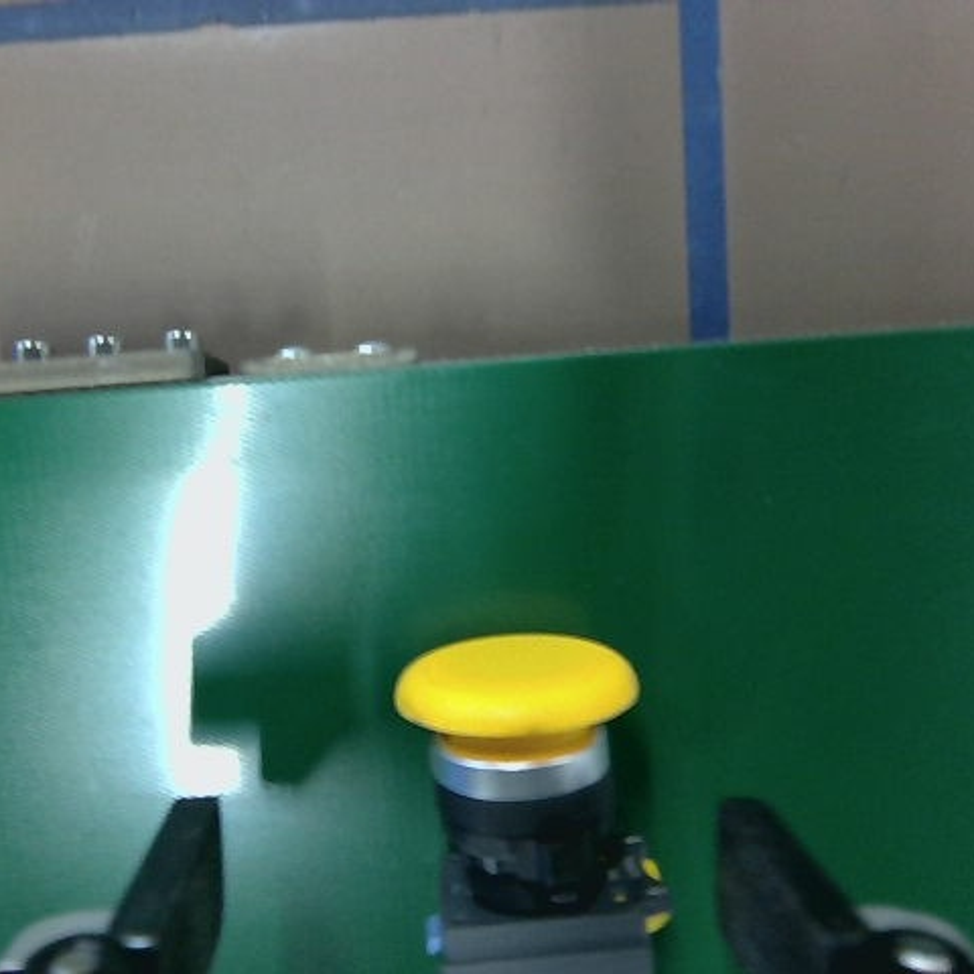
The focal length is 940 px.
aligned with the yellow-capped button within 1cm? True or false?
false

